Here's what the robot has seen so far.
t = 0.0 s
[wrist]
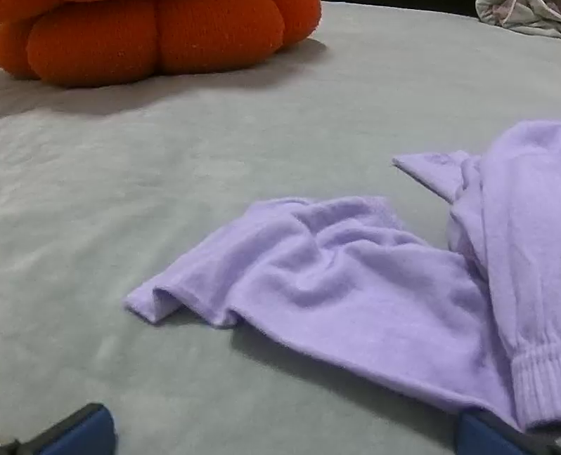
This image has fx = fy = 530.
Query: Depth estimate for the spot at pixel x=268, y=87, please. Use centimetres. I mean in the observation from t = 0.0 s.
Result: 44.0 centimetres.
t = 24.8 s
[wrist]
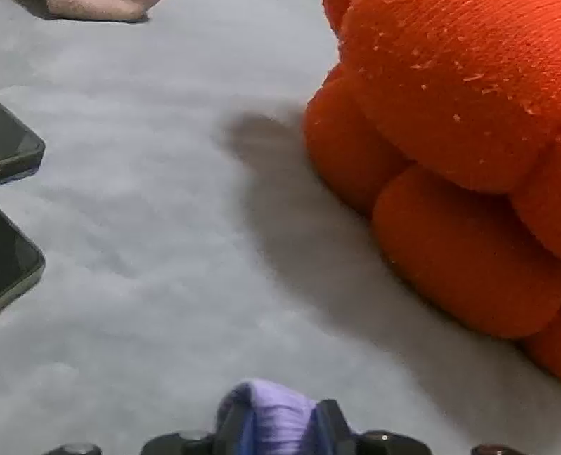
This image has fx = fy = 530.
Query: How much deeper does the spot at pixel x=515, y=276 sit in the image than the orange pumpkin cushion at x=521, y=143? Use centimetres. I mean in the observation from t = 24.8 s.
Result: 7.3 centimetres.
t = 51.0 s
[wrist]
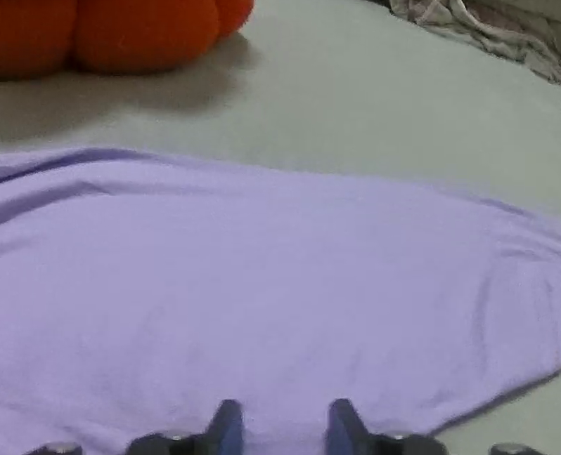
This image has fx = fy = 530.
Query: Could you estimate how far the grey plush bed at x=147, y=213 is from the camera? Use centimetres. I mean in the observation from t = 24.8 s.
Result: 26.8 centimetres.
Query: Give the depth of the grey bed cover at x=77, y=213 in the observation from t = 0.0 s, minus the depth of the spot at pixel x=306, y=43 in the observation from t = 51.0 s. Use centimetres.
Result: -33.5 centimetres.
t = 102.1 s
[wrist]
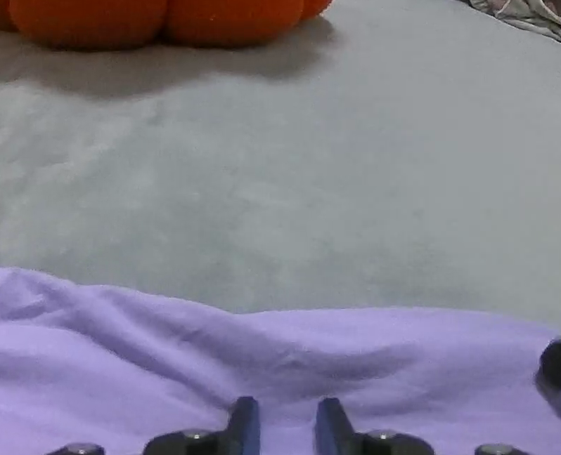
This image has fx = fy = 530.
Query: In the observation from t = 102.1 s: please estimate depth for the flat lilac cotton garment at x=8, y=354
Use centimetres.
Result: 14.5 centimetres.
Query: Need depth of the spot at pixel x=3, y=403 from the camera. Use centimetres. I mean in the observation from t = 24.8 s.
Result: 14.9 centimetres.
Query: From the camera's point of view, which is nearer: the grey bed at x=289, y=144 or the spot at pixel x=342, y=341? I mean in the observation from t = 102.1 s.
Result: The spot at pixel x=342, y=341.
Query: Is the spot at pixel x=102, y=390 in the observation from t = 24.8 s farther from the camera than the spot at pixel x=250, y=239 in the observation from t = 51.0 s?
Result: No.
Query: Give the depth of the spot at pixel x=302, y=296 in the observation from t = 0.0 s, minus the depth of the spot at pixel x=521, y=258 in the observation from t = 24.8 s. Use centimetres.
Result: -11.9 centimetres.
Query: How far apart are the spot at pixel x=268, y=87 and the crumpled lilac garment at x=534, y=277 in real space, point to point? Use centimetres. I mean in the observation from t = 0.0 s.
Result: 33.3 centimetres.
